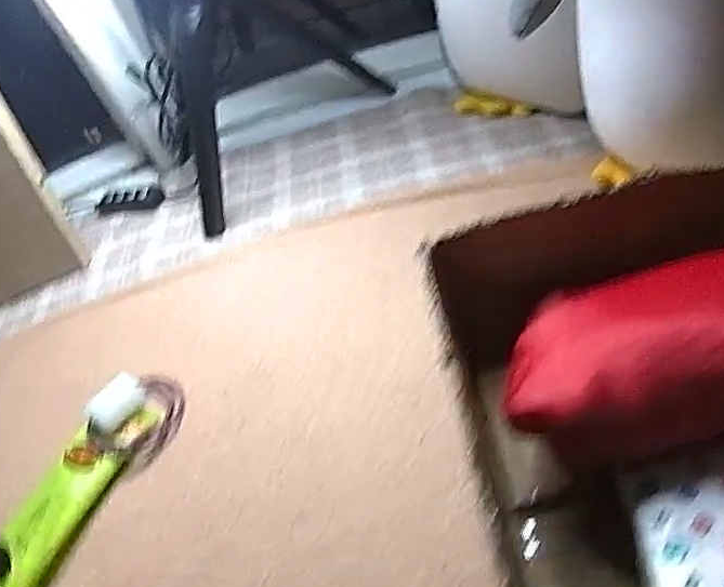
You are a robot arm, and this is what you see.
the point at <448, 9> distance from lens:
16 in
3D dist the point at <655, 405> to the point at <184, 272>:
12 in
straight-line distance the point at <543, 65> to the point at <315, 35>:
7 in
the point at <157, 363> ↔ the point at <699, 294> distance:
11 in
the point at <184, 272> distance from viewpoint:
16 in
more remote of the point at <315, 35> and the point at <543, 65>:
The point at <315, 35>
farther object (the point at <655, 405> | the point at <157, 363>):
The point at <157, 363>
